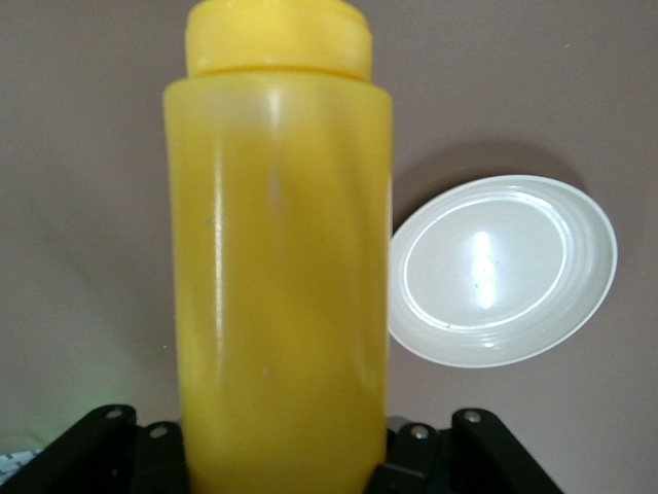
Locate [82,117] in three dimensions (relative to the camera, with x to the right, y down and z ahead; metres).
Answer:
(-0.190, -0.100, 0.301)

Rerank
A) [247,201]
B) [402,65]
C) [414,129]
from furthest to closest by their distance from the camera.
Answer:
1. [414,129]
2. [402,65]
3. [247,201]

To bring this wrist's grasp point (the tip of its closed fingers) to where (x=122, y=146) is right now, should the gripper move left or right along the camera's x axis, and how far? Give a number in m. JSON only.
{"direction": "left", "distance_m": 0.154}

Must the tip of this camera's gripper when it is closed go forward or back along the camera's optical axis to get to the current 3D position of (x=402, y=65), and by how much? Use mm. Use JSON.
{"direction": "forward", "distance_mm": 111}

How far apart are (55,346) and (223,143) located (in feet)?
1.556

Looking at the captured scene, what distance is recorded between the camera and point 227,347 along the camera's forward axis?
0.073m

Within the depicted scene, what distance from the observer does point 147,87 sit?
28.8 cm

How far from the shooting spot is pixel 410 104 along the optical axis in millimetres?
287

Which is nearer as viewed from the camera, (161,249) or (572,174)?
(572,174)

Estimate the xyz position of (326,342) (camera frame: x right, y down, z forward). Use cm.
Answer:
(-0.1, 1.8, 7.6)

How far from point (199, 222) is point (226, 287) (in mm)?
13

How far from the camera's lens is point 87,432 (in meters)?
0.090

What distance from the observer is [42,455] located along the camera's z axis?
0.081 metres

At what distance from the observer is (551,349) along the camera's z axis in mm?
406

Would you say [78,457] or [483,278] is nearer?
[78,457]

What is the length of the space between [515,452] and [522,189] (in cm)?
24.5

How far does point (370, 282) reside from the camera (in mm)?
79

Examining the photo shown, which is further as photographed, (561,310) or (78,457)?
(561,310)

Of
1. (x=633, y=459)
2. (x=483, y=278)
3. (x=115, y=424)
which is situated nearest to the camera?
(x=115, y=424)

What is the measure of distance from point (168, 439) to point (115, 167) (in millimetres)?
281

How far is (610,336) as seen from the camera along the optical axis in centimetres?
39.4

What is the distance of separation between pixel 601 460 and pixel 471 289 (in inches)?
13.53

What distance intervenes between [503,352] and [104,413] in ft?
1.206

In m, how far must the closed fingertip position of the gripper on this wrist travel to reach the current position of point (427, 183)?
0.208

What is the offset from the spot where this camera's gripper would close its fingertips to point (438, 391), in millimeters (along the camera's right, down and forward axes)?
(131, 101, 282)

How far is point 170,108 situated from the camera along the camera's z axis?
0.260ft

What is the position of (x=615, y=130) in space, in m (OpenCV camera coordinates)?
(0.210, -0.088, 0.292)
